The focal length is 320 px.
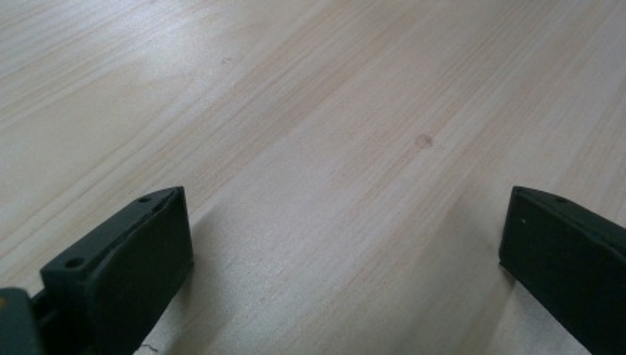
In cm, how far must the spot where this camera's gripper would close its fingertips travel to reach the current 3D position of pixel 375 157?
1.9

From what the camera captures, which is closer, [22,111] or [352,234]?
[352,234]

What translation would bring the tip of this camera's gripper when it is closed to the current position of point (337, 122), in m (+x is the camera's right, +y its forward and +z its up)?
(0.000, 0.009, 0.029)

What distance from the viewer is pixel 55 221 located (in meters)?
0.105

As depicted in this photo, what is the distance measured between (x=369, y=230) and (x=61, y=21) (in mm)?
167

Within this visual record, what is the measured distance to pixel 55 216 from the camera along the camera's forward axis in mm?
106

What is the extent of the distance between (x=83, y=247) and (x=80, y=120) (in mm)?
88

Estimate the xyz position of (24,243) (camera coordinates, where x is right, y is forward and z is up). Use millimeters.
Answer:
(-93, 102, -21)

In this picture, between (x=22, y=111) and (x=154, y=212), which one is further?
(x=22, y=111)

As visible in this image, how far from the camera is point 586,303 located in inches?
2.54

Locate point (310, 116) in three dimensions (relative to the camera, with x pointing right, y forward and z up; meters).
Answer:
(-0.001, 0.123, 0.024)

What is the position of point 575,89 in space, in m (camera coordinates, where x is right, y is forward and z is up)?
(0.105, 0.127, 0.035)

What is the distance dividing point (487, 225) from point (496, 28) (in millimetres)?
97

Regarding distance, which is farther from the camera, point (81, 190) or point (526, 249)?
point (81, 190)

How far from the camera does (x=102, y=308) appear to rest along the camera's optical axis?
0.054 metres

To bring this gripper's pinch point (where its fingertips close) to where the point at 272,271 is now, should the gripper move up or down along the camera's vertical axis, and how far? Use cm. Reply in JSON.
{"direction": "down", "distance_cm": 2.1}

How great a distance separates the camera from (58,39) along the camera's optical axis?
0.466 ft

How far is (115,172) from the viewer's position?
0.113 meters

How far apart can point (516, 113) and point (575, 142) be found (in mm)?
22

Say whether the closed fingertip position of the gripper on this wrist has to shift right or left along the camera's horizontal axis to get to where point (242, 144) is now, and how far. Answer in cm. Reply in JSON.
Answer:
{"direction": "left", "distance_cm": 3.5}

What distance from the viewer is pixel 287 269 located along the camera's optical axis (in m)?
0.097

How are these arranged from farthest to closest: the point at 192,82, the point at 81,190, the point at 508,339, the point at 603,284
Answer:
the point at 192,82 > the point at 81,190 > the point at 508,339 > the point at 603,284

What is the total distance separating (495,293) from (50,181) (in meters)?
0.150

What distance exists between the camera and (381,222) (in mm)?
103

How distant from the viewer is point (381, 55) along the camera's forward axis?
13.8cm

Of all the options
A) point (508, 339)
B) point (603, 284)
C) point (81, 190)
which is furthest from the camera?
point (81, 190)

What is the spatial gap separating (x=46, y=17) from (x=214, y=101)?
98mm
